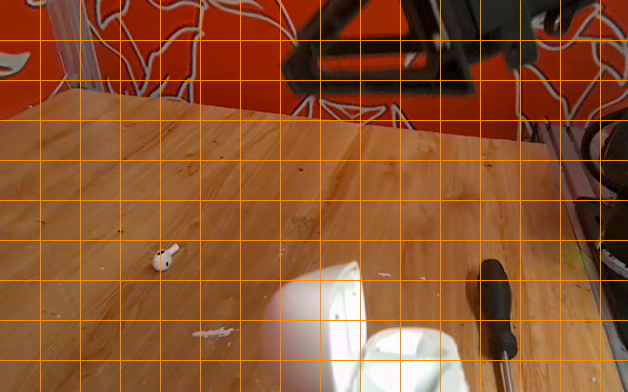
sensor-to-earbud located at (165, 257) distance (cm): 42.2
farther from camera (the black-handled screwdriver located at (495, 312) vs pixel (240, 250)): pixel (240, 250)
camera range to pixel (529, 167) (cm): 53.6
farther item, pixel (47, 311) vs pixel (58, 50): pixel (58, 50)
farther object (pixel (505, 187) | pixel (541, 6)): pixel (505, 187)
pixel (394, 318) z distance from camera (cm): 36.1
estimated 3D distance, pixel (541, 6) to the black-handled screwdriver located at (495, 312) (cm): 22.3
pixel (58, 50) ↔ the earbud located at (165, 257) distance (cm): 52.3
